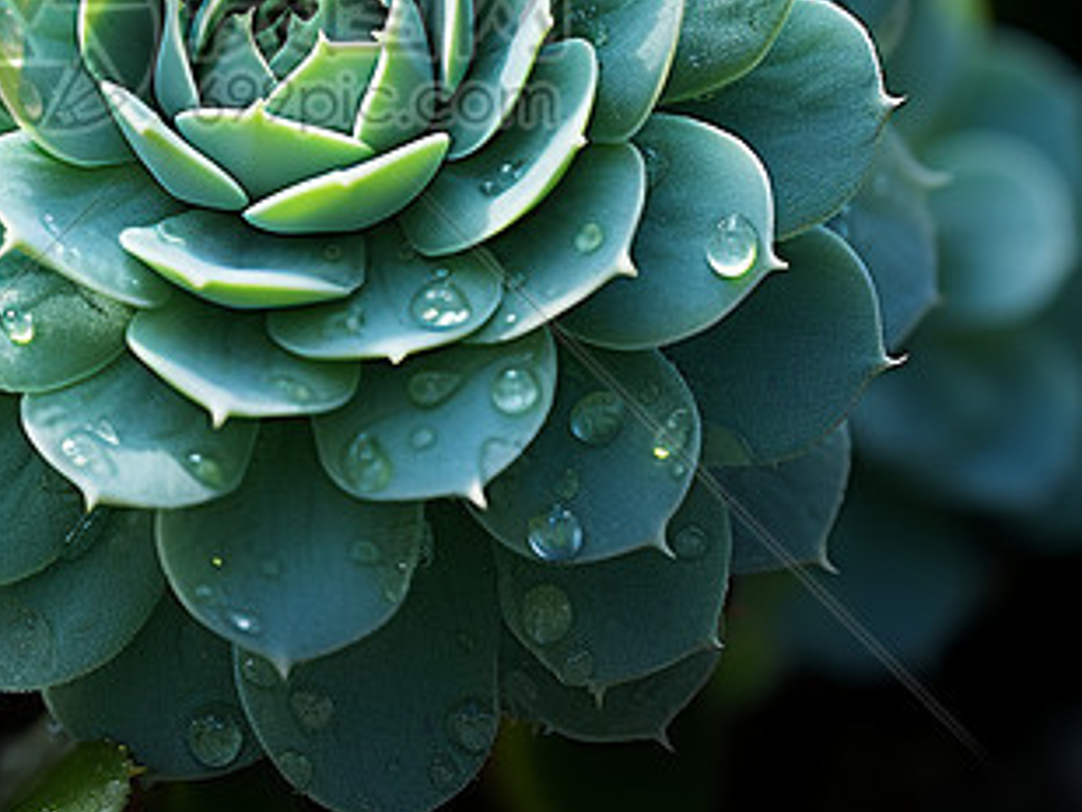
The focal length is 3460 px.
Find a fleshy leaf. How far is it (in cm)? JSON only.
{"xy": [390, 698], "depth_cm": 28.2}
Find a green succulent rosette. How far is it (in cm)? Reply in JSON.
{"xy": [316, 120], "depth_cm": 27.7}
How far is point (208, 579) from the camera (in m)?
0.27
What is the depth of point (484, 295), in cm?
27.3
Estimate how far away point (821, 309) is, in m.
0.28
